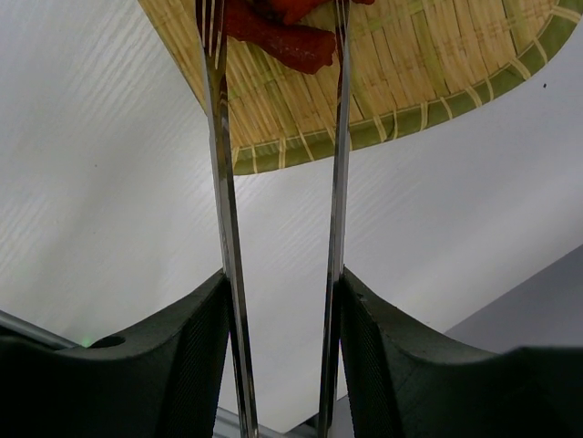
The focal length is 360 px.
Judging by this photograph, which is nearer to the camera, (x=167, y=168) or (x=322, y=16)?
(x=322, y=16)

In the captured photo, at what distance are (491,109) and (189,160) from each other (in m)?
0.20

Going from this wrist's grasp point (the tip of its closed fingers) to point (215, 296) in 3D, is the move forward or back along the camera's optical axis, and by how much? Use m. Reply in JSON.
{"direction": "back", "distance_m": 0.044}

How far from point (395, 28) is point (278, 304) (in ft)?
0.74

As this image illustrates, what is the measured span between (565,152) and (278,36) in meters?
0.22

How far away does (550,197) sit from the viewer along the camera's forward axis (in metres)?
0.27

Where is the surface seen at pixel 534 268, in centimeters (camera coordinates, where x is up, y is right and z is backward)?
(-4.1, 21.5, -31.3)

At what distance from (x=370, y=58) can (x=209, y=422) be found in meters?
0.19

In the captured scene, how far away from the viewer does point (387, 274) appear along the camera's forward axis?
0.30 meters

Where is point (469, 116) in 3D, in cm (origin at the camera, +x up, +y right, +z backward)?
(7.0, 11.8, -23.4)

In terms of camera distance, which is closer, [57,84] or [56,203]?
[57,84]

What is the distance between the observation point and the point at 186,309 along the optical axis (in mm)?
93

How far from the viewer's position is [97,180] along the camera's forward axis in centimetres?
24.3

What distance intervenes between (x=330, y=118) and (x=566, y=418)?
0.628 feet

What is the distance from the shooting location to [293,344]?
1.140 ft

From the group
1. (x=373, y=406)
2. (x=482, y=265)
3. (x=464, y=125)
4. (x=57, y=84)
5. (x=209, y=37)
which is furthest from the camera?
(x=482, y=265)

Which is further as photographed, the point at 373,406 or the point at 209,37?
the point at 209,37

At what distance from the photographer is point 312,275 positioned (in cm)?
30.0

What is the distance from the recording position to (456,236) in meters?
0.29

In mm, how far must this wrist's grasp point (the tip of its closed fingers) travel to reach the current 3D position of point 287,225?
124

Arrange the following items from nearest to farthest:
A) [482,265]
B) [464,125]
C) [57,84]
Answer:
[57,84], [464,125], [482,265]

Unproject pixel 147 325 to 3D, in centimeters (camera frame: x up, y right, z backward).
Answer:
(-2.4, -3.4, -8.4)

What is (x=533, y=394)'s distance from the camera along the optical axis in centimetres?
3.2

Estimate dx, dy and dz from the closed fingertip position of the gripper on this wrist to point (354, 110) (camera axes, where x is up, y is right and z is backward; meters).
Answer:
(0.084, 0.040, -0.056)

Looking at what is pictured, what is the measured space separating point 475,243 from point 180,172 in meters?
0.24

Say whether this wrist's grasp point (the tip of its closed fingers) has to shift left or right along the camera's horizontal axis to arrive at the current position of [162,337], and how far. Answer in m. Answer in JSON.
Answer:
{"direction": "left", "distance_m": 0.023}

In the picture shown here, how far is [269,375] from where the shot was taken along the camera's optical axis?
372 millimetres
